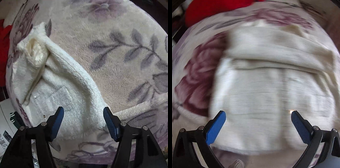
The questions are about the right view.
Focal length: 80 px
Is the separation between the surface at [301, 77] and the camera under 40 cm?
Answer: yes
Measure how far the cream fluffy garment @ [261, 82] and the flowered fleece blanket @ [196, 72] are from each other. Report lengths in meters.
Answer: Best guess: 0.269 m.
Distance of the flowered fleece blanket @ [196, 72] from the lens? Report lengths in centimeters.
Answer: Somewhere near 25.9 cm.
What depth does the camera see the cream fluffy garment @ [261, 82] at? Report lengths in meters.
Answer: The camera is 0.216 m from the cream fluffy garment @ [261, 82].
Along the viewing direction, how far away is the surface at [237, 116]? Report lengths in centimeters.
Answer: 18.0 cm or so.
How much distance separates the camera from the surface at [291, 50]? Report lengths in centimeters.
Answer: Roughly 21.6 cm.
